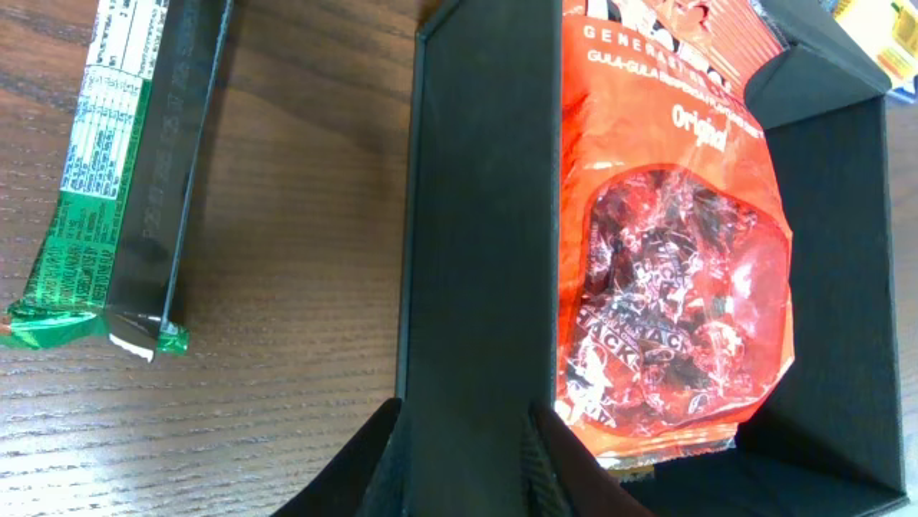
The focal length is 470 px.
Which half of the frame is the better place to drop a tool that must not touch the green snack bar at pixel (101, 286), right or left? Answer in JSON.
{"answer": "right"}
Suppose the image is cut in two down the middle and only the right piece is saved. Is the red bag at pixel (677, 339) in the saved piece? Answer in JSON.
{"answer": "yes"}
